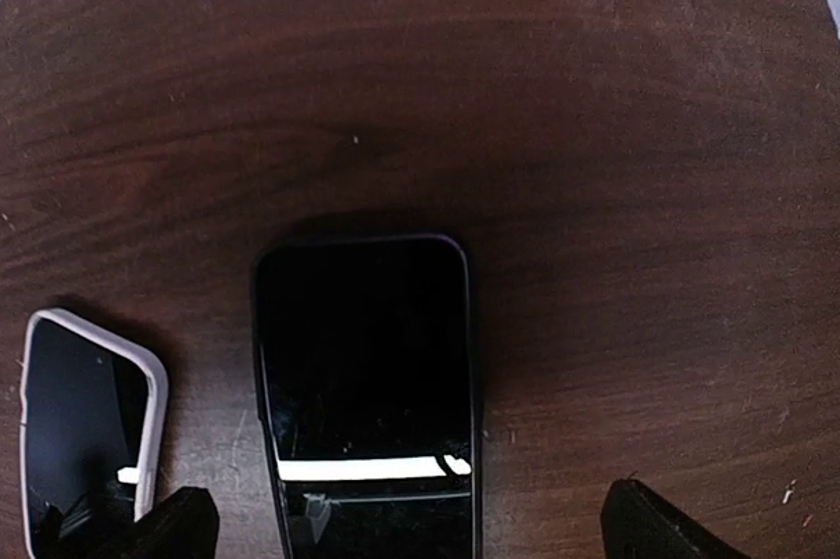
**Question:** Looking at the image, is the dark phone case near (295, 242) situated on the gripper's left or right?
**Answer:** Left.

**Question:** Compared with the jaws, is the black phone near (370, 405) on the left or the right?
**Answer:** Left.

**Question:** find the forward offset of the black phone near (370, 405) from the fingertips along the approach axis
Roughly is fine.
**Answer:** 2 in.

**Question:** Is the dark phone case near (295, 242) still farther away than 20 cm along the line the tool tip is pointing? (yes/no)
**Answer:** No.

